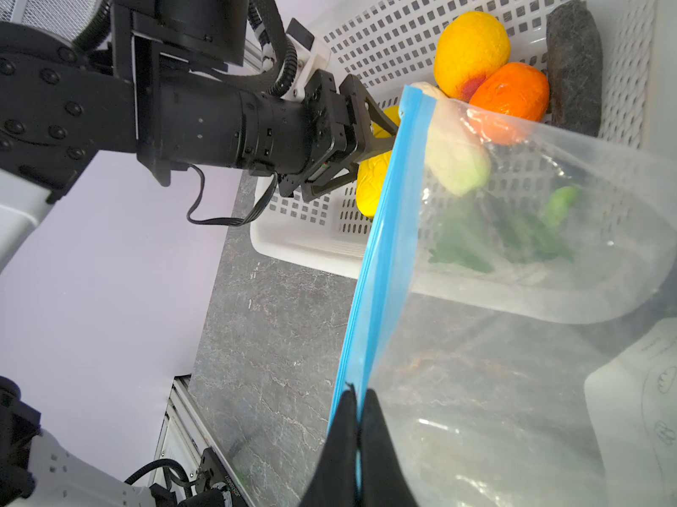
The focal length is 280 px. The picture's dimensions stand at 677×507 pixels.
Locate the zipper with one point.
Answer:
(386,228)

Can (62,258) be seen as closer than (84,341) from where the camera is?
Yes

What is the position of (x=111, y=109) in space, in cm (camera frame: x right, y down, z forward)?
(-11.7, -7.0, 15.3)

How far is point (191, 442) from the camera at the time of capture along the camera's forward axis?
1.932 feet

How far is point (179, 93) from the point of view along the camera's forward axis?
0.172m

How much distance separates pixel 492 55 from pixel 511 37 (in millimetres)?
61

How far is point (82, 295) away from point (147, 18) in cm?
58.9

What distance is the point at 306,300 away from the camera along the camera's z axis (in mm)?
421

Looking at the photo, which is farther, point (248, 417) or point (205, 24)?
point (248, 417)

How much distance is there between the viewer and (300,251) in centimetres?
28.3

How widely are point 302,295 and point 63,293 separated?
1.507ft

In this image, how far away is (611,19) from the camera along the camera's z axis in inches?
7.45

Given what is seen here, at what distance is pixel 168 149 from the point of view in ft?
0.583

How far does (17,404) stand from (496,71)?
0.470 meters

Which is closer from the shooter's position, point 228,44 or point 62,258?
point 228,44

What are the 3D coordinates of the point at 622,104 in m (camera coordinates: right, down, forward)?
(0.166, -0.081, 0.153)

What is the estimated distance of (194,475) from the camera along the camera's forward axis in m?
0.543

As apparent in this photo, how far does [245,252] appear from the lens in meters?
0.573
